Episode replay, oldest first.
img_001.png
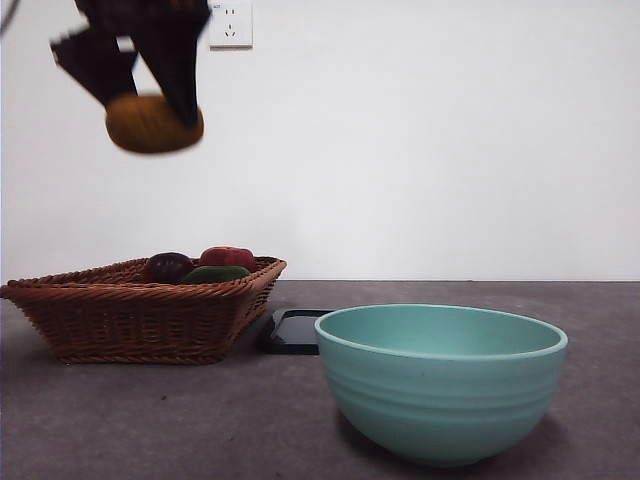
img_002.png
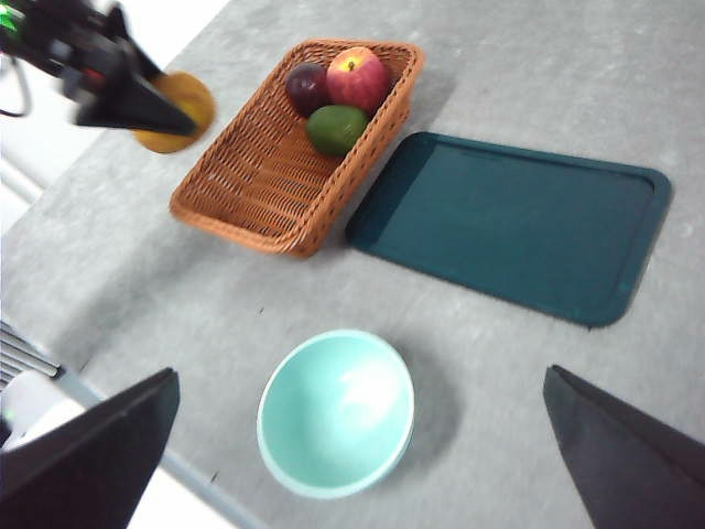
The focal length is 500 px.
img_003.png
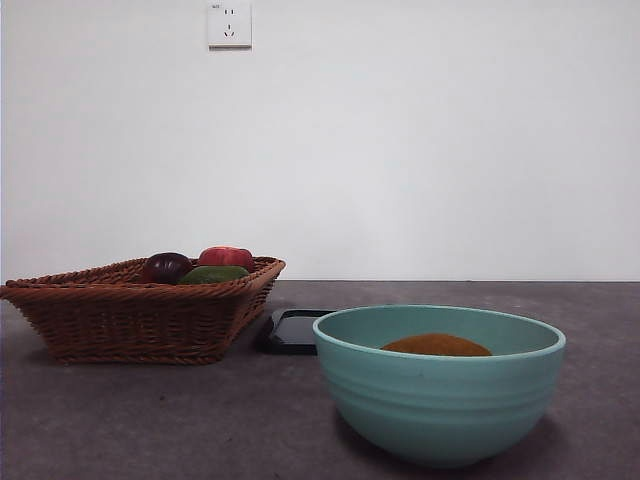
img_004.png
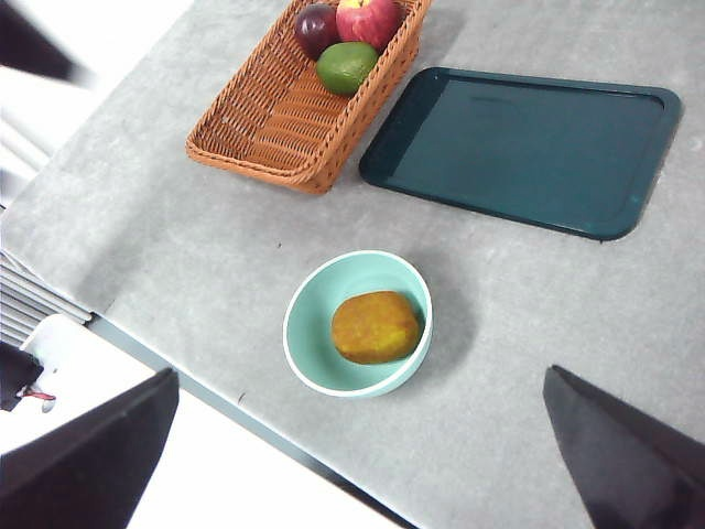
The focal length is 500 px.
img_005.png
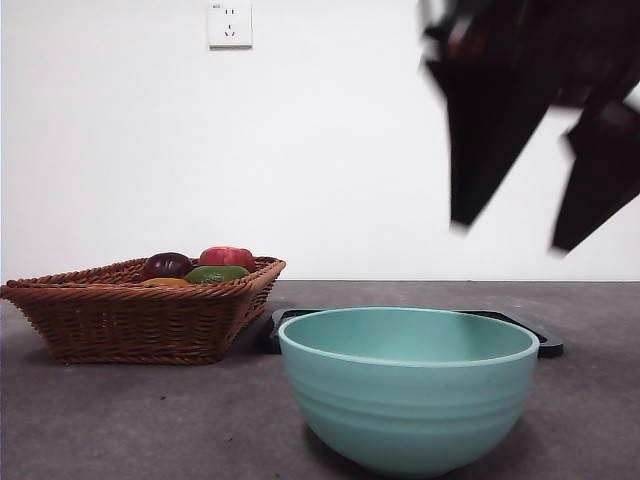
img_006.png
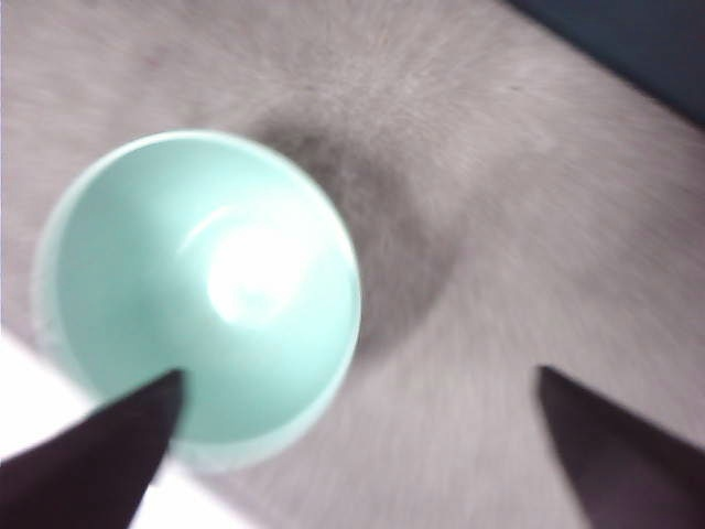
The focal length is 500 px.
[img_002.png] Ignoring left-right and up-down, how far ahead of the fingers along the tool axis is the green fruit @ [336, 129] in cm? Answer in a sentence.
Along the gripper's pointing direction, the green fruit @ [336, 129] lies ahead of the fingertips by 43.5 centimeters.
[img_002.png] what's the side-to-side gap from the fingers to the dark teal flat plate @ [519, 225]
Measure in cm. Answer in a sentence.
The TCP must translate sideways to align with the dark teal flat plate @ [519, 225], by 14.3 centimeters to the right.
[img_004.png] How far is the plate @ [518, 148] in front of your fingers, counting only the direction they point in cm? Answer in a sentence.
The remaining forward travel before the fingers are even with the plate @ [518, 148] is 36.9 centimeters.
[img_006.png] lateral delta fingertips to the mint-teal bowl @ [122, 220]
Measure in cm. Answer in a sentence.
Measured left/right from the fingertips, the mint-teal bowl @ [122, 220] sits 9.4 centimeters to the left.
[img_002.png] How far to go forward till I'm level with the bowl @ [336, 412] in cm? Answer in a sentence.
Looking down the gripper's axis, the fingertips are behind the bowl @ [336, 412] by 23.7 centimeters.
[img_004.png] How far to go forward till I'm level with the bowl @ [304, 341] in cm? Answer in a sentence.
The remaining forward travel before the fingers are even with the bowl @ [304, 341] is 25.0 centimeters.
